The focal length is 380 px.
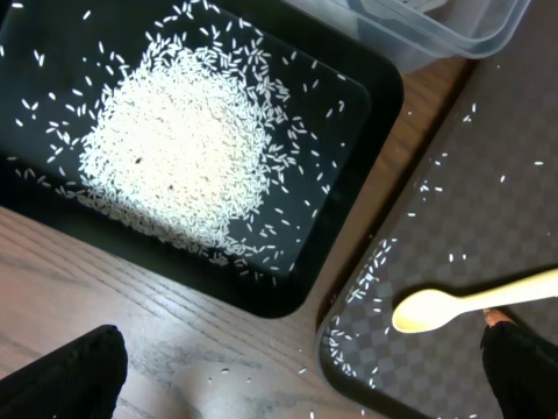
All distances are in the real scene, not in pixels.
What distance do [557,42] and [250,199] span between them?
264mm

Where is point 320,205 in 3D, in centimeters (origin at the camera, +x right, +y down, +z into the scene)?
(3.1, -0.3, 28.3)

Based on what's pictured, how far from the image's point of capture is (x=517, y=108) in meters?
0.280

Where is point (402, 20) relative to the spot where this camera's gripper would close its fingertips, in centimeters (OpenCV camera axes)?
(5.7, -12.8, 8.9)

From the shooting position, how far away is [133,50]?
0.264 metres

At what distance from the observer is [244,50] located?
0.875ft

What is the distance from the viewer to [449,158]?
28.2cm

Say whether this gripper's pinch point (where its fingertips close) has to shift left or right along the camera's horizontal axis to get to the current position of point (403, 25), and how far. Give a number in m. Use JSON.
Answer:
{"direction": "right", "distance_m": 0.060}

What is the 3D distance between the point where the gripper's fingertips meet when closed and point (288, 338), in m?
0.213

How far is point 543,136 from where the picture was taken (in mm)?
283

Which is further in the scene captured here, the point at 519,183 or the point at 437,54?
the point at 519,183

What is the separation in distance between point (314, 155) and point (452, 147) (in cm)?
10.7

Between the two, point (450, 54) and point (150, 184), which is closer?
point (450, 54)

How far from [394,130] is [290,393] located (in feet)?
0.732

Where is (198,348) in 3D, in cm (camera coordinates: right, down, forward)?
(-6.2, 10.7, 29.5)

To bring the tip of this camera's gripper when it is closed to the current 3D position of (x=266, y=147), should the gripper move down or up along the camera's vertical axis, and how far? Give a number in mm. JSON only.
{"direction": "up", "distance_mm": 79}

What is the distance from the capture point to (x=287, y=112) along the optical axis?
0.273 meters

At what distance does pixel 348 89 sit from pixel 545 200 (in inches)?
7.23

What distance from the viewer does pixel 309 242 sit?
283 mm

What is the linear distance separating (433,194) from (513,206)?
0.068 m

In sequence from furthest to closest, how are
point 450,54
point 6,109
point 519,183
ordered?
point 519,183 > point 6,109 > point 450,54

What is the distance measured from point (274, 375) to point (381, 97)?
227 millimetres

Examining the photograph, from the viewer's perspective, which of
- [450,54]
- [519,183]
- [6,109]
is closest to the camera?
[450,54]

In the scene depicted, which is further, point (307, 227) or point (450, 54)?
point (307, 227)

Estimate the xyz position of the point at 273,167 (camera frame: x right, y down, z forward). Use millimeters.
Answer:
(-3, -31, 277)

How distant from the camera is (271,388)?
0.989 ft

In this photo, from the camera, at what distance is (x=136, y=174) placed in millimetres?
273
